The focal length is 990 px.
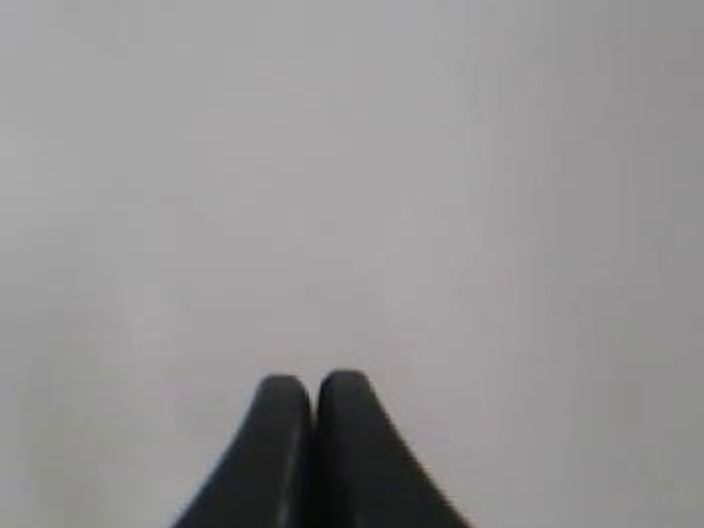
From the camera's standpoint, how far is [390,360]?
0.665 m

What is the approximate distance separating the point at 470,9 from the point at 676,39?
129 mm

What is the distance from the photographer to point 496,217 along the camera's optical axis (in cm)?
64.4

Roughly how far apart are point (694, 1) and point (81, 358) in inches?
17.97

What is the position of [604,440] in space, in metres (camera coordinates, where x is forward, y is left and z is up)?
(0.672, -0.166, -0.115)

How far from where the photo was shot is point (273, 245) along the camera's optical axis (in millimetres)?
651

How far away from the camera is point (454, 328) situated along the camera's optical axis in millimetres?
660

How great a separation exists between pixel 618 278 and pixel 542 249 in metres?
0.052

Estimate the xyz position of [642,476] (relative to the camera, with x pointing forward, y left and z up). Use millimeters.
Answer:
(676, -191, -139)

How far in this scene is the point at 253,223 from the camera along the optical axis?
0.648 metres

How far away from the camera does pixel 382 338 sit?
0.662 metres

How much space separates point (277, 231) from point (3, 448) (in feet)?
0.783

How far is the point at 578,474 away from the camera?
67.8 centimetres

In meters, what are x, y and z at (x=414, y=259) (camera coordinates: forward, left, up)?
(0.651, -0.041, 0.003)

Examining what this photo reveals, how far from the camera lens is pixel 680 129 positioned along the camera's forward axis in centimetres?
63.0

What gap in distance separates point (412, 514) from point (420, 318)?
0.572m

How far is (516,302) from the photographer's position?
65.6 centimetres

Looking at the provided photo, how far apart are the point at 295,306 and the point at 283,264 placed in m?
0.029
